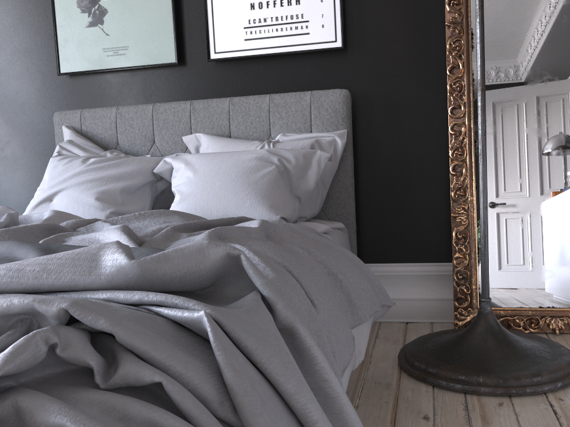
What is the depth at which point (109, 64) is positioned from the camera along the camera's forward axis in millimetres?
3488

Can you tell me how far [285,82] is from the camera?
3.29 meters

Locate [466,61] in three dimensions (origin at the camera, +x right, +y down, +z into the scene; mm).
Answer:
(926, -773, 2938)

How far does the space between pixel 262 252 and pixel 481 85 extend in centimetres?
125

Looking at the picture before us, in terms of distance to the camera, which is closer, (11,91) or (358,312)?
(358,312)

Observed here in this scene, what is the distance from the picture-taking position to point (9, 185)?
149 inches

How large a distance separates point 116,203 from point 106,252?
1.81 meters

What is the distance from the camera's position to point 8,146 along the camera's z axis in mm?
3765

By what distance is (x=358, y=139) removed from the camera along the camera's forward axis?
323 centimetres

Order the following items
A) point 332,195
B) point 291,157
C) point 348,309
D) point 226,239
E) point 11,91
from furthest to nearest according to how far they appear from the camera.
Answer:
1. point 11,91
2. point 332,195
3. point 291,157
4. point 348,309
5. point 226,239

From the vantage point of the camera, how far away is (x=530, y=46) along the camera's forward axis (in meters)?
2.89

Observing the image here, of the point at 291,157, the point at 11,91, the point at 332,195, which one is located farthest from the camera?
the point at 11,91

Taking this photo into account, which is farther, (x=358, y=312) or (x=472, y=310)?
(x=472, y=310)

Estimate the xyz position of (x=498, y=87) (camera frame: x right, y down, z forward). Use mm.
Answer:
(1087, -638, 2928)

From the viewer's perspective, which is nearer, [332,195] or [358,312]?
[358,312]

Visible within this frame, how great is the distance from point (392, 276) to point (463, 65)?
119 cm

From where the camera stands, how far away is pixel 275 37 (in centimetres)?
323

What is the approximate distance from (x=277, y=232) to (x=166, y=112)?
1485mm

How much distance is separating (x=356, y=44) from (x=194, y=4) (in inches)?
38.5

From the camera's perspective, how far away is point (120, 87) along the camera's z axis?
354cm

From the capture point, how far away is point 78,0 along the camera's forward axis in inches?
138

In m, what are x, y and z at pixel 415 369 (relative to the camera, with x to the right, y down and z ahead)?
(0.55, 0.65, 2.41)

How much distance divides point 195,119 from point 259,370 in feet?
8.00
